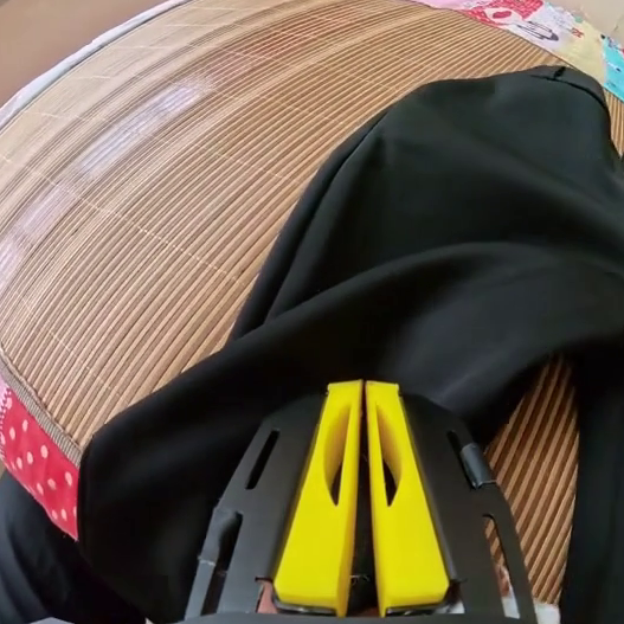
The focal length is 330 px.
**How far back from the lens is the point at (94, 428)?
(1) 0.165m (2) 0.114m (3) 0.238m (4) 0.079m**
(1)

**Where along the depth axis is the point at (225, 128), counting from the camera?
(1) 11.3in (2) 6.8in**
(1)

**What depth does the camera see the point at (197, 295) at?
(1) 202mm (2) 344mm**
(1)

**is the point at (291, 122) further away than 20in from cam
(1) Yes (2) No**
(2)

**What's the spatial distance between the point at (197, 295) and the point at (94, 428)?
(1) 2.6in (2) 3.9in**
(2)

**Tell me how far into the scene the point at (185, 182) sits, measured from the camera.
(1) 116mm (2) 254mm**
(2)

